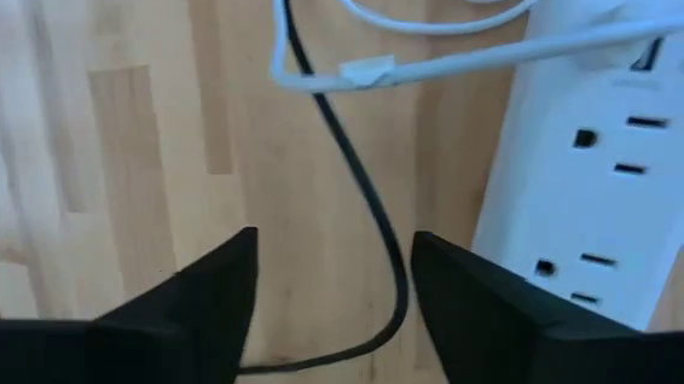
In gripper coordinates, the offset from the fingertips to the white power strip near [580, 227] is 7.2 centimeters right, 0.4 centimeters up and 0.7 centimeters forward.
From the hand's current position, the USB port near [642, 65] is to the right.
According to the wrist camera, the USB port near [642, 65] sits relative to the claw's center line at 5.0 centimeters up.
